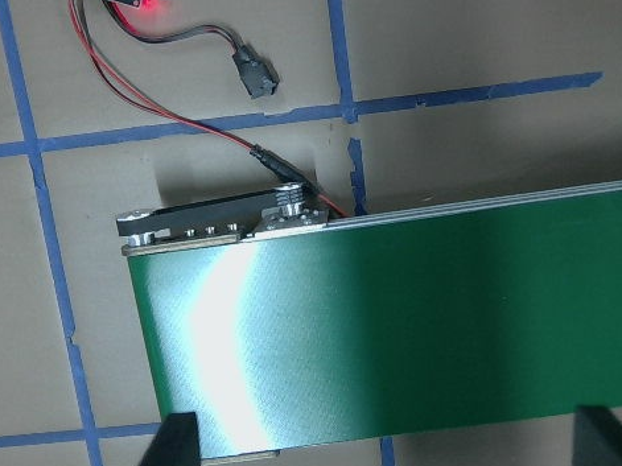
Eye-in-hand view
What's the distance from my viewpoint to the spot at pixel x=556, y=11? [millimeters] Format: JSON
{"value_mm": 424}

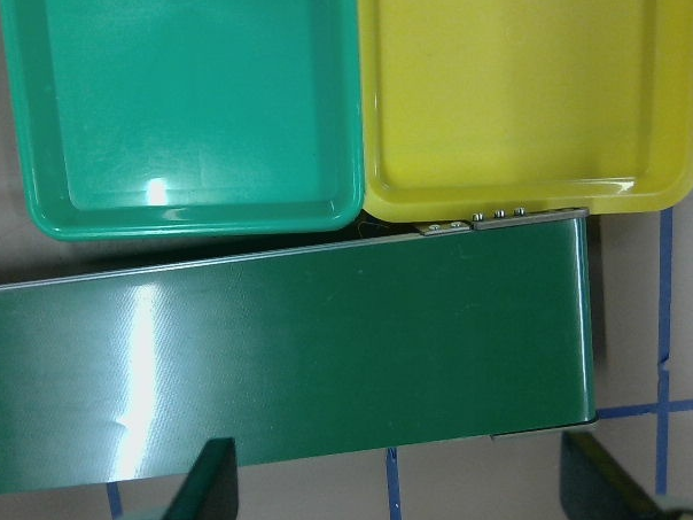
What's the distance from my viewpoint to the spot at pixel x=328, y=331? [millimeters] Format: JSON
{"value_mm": 372}

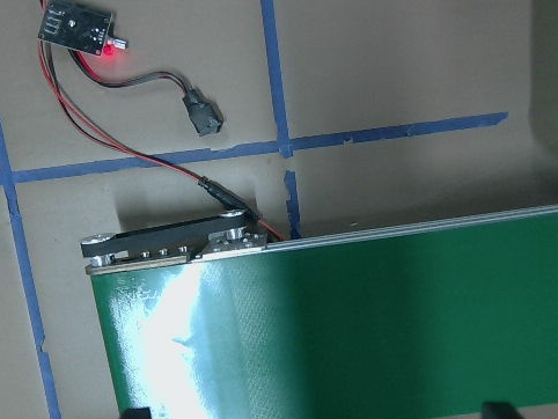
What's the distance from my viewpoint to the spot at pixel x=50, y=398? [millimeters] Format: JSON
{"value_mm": 489}

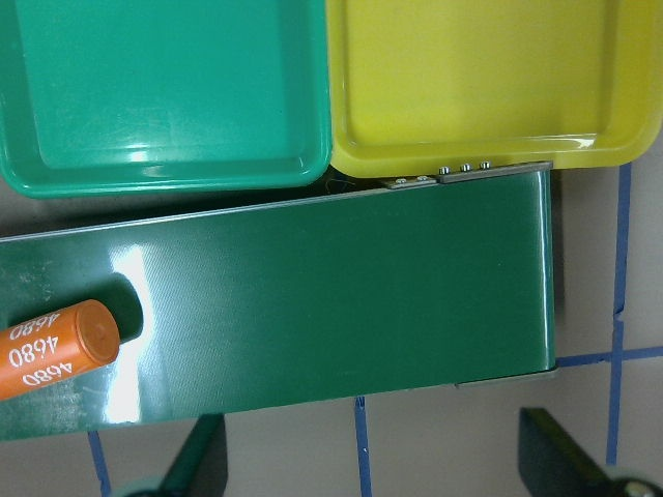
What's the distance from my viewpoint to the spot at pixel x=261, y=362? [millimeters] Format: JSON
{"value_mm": 354}

